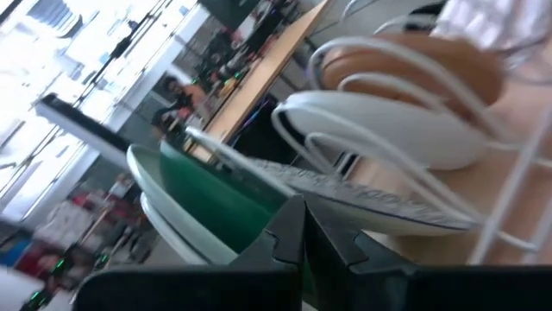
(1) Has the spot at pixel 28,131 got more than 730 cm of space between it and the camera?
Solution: no
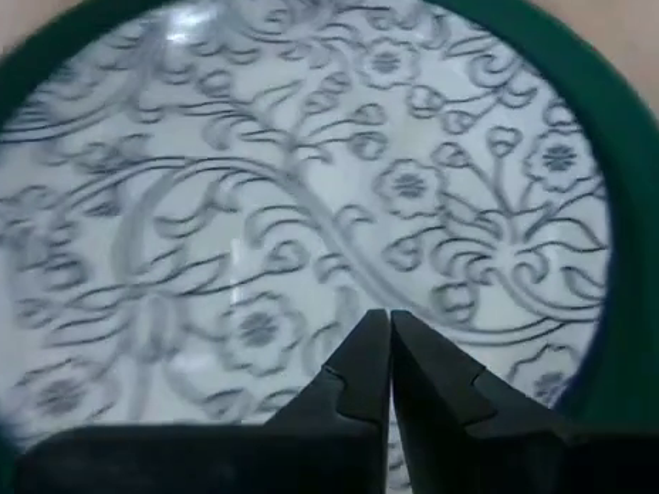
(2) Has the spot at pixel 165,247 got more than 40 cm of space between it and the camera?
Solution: no
